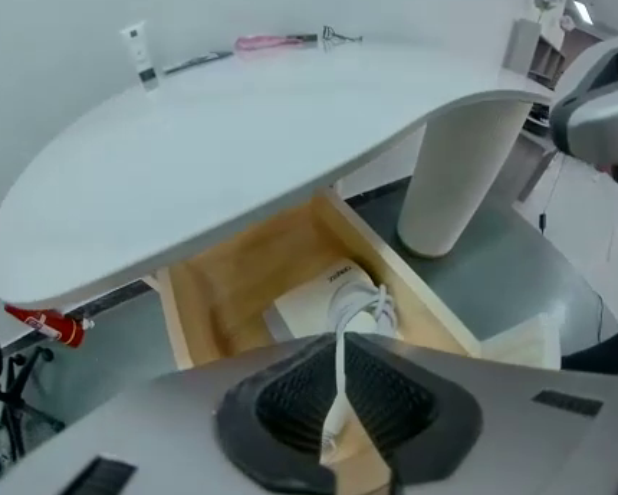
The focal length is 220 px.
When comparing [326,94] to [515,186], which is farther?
[515,186]

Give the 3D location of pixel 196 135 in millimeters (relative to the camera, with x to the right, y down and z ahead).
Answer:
(-67, -63, 111)

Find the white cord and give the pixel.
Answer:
(338, 364)

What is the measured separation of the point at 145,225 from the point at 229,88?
6.67 inches

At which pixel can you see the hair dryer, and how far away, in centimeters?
[335,295], 21.5 centimeters

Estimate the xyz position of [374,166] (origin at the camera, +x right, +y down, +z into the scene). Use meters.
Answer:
(0.312, -0.393, 0.969)

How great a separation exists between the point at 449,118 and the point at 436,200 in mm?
294

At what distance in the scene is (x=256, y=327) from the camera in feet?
0.91

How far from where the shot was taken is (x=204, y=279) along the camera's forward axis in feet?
0.96

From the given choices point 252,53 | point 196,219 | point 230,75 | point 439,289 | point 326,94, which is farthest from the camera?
point 439,289

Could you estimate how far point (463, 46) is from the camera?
546mm

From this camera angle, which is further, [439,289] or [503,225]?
[503,225]

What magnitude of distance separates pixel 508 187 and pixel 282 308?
158.0 cm

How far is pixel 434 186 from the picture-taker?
647mm

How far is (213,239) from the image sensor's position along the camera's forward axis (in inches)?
2.71

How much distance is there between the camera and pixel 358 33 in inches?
18.34

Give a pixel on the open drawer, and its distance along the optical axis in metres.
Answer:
(213,289), 0.298 metres

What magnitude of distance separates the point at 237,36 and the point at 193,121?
519mm

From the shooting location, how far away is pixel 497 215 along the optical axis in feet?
3.30

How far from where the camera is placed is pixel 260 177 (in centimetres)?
8.1
